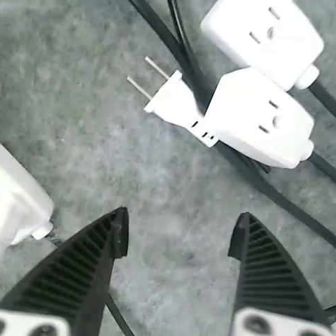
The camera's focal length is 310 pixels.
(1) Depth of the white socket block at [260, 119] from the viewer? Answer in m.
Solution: 0.138m.
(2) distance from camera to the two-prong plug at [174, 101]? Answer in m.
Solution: 0.151m.
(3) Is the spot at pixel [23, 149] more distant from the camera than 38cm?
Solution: No.
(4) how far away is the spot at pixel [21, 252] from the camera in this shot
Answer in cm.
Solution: 17.6cm.
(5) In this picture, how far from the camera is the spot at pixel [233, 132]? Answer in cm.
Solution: 13.9cm.
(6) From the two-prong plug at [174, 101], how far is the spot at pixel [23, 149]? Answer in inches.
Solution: 3.2in.
